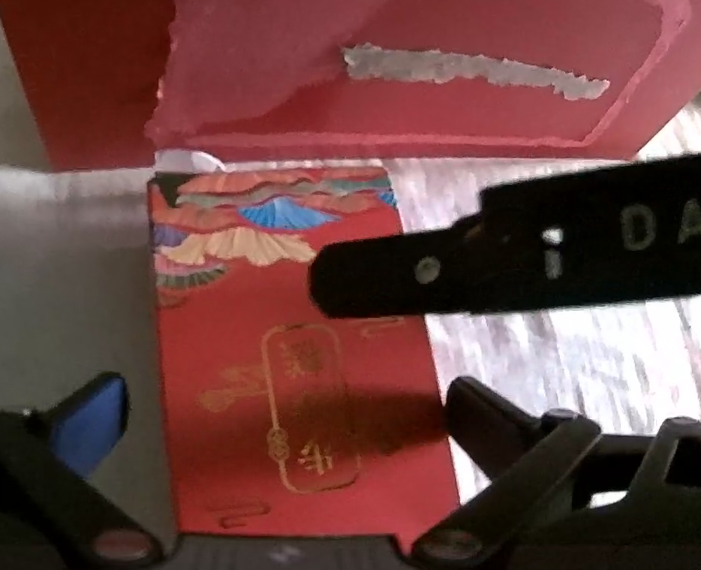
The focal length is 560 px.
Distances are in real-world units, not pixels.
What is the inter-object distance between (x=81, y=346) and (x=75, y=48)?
0.105 metres

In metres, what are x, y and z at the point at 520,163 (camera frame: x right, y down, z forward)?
(0.084, -0.058, 0.262)

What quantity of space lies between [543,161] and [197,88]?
17.6 centimetres

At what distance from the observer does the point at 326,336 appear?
0.160 metres

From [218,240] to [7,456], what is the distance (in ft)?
0.326

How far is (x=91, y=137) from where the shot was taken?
18.9cm

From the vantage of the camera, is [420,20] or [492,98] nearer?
[420,20]

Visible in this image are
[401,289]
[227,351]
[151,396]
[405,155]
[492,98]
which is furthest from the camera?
[405,155]

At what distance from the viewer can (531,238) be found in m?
0.081

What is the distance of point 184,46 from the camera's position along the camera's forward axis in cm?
15.6

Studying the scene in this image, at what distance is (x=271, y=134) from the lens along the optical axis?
210 mm

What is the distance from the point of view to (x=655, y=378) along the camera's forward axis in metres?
0.239

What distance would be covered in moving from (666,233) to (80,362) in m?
0.185

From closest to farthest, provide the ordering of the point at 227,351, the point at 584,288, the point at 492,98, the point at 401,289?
the point at 584,288
the point at 401,289
the point at 227,351
the point at 492,98

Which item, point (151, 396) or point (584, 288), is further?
point (151, 396)

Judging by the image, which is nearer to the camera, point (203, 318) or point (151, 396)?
point (203, 318)

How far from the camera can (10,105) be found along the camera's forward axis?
0.212m

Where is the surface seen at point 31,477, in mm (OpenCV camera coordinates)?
(-47, 30, 71)

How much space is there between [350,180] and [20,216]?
0.134 meters

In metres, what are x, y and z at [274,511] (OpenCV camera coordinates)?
(-0.019, 0.060, 0.138)

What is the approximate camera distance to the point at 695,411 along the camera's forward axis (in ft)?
0.782

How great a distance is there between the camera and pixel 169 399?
0.144 m

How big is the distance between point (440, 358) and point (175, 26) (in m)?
0.153
